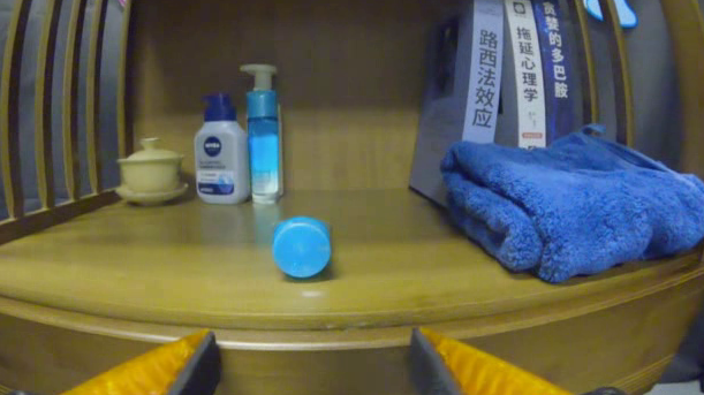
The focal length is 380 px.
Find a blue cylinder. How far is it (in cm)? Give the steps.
Position in the image: (302, 247)
Edges: (271, 248), (331, 248)
Size in the image = 331 - 271 = 60 px
True size ~ 3.2 cm
Depth = focal length * true size / size in the image = 380 * 3.2 / 60 = 20.3 cm
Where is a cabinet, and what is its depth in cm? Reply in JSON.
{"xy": [312, 386], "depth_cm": 15.0}
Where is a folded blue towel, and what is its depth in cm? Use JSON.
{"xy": [576, 207], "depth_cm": 16.7}
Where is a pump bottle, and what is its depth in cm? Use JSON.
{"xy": [263, 131], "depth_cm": 43.9}
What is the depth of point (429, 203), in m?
0.422
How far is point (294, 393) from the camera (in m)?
0.150
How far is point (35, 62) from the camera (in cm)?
28.6
